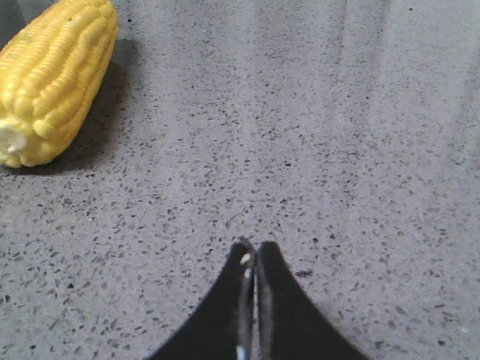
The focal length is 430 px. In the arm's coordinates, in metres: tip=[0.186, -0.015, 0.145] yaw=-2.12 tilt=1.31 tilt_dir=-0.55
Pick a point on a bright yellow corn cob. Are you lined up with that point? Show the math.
Bright yellow corn cob: pixel (33, 93)
Spot straight below the gripper: (260, 348)
Gap right in the picture ≈ -0.094 m
Gap up in the picture ≈ 0.092 m
Picture right, in the arm's axes = (cos(yaw), sin(yaw)) = (cos(-2.12), sin(-2.12)) = (-0.522, -0.853)
Picture up, in the arm's axes = (-sin(yaw), cos(yaw)) = (0.853, -0.522)
Move = gap right × picture right + gap up × picture up = -0.094 × (-0.522, -0.853) + 0.092 × (0.853, -0.522) = (0.128, 0.032) m
Goal = tip + move = (0.186, -0.015) + (0.128, 0.032) = (0.314, 0.017) m
Distance to move = √(0.128² + 0.032²) = 0.132 m
Lined up (within 0.02 m)? 0.132 ≥ 0.02, so no
